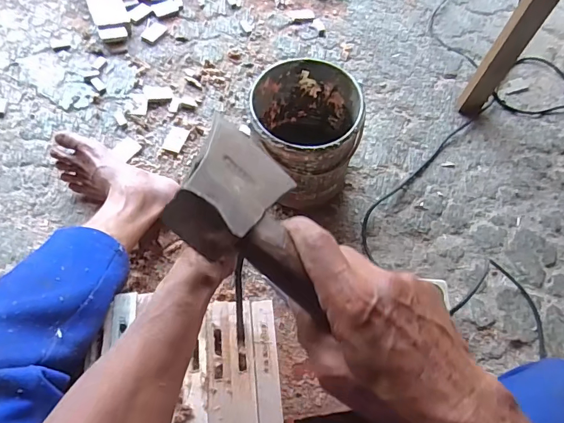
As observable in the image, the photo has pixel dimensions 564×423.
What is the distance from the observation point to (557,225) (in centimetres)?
78.6

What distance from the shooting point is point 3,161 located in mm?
781

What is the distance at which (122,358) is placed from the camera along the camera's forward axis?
29.4cm

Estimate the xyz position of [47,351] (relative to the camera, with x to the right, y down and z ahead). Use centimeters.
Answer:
(-23.7, 14.2, 43.0)

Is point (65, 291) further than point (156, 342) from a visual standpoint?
Yes

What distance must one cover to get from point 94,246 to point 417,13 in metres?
0.90

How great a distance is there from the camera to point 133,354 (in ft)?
0.98

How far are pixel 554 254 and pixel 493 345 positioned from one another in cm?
21.2

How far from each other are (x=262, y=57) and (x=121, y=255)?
1.878ft

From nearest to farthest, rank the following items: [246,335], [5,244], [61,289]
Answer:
[61,289], [246,335], [5,244]

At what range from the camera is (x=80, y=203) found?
2.470ft

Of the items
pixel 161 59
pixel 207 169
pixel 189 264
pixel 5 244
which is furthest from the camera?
pixel 161 59

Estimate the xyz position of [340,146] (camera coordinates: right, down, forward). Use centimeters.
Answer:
(8.5, -9.5, 62.3)

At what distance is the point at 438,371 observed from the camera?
0.23 metres

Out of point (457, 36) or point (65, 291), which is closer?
point (65, 291)

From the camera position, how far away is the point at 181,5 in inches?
39.26

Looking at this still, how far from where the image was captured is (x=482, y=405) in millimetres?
231

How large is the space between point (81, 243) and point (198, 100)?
1.414ft

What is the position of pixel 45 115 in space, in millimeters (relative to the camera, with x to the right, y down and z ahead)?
(-462, -188, 830)

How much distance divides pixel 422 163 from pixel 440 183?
0.05 metres

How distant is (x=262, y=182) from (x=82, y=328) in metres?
0.32

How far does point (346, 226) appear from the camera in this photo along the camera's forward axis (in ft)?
2.49

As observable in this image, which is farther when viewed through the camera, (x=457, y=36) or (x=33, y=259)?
(x=457, y=36)
